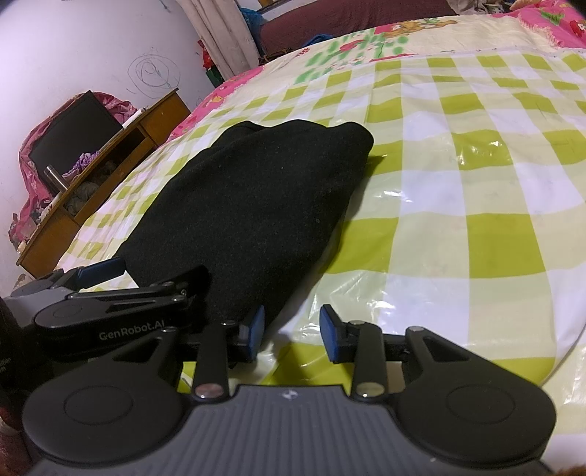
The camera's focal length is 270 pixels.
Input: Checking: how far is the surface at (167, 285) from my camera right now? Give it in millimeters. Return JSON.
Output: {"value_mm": 144}
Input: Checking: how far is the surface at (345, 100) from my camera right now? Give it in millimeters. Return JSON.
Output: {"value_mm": 399}
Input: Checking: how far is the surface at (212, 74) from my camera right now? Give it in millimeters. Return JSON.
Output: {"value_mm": 2126}
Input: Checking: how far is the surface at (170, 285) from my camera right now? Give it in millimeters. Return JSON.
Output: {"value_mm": 143}
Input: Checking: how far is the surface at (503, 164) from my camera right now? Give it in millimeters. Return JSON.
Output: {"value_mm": 177}
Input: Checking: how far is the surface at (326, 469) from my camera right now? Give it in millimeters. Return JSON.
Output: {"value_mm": 34}
